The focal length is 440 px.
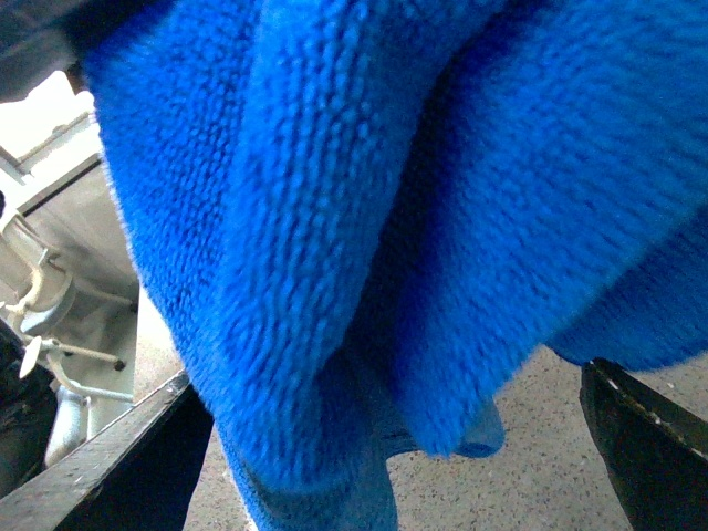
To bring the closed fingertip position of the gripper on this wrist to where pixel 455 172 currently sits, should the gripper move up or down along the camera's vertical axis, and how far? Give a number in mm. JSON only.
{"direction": "up", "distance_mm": 36}

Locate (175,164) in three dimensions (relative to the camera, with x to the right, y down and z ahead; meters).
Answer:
(-0.029, -0.017, 0.070)

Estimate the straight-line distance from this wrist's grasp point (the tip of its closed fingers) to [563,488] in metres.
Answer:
0.26

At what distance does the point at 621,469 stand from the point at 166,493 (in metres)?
0.09

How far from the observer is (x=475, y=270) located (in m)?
0.06

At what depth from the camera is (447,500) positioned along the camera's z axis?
0.32 m

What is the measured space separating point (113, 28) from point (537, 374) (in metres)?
0.36

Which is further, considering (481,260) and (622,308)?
(622,308)

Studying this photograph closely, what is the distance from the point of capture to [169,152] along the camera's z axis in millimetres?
71

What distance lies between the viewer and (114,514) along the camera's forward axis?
0.212 feet

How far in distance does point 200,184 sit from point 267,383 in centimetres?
3.2

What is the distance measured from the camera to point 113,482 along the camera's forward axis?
0.209 feet

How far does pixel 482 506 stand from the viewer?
1.002 feet

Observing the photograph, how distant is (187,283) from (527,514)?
0.30 meters

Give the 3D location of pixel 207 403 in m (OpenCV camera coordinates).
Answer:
(-0.024, 0.021, 0.070)

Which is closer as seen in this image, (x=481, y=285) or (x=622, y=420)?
(x=481, y=285)

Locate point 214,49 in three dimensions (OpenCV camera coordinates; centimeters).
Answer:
(-2.1, -3.3, 6.4)

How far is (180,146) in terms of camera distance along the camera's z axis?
69mm

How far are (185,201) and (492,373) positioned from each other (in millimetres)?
54

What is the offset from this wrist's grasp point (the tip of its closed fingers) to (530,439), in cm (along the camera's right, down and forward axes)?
(12.1, 10.2, 22.1)

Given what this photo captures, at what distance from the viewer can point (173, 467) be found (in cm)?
8.0

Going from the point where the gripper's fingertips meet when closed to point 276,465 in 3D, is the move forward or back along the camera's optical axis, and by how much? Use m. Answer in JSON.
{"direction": "back", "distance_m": 0.034}

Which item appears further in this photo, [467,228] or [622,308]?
[622,308]

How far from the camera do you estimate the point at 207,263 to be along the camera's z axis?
2.70 inches
